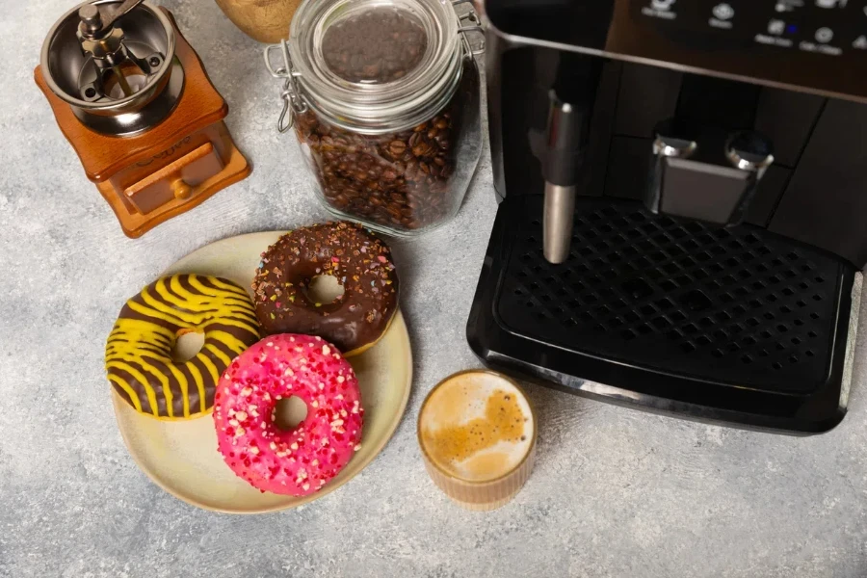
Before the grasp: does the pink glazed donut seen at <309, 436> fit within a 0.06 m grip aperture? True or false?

false

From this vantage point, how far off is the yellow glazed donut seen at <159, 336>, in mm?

approximately 841 mm

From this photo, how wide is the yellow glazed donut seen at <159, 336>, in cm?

approximately 10.5 cm

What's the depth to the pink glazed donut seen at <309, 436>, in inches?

approximately 31.2 in

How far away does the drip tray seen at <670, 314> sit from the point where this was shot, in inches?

approximately 29.8 in

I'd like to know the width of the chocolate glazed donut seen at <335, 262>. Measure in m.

approximately 0.094 m

